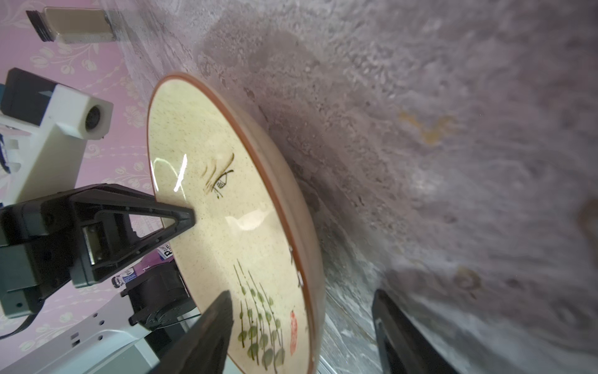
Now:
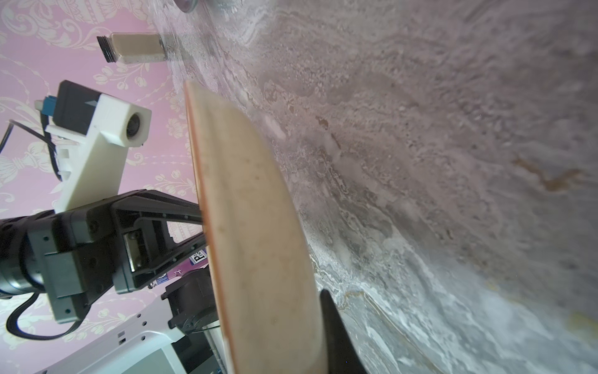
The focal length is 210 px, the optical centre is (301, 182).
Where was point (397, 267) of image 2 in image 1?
[328, 240]
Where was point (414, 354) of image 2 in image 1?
[352, 325]
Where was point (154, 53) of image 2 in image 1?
[100, 32]
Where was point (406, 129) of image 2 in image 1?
[314, 92]
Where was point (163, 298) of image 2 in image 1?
[122, 295]
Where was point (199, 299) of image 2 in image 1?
[163, 294]
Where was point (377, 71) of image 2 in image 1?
[282, 29]
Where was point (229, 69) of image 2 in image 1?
[167, 44]
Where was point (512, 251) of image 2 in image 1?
[409, 211]
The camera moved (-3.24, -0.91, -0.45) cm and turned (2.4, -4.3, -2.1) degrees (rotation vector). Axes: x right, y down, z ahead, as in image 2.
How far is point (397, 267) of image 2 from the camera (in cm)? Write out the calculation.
In image 1: (328, 240)
Lens distortion: small
Corrected for the turn = (328, 240) rotated by (-2.4, 4.3, 2.1) degrees = (342, 252)
Disparity in x = 342 - 397 = -55 px
Pixels from centre = 342 - 301 = 41 px
Depth = (focal length · move right - pixels from centre · move ahead) / disparity = (210 · (-3.24) - 41 · (-0.45)) / (-55) = (-680.4 - (-18.45)) / (-55) = -661.95 / (-55) = 12.0 cm
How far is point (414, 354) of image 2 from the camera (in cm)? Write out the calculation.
In image 1: (352, 325)
Lens distortion: small, but non-square pixels can throw off triangulation
Depth ≈ 13.3 cm
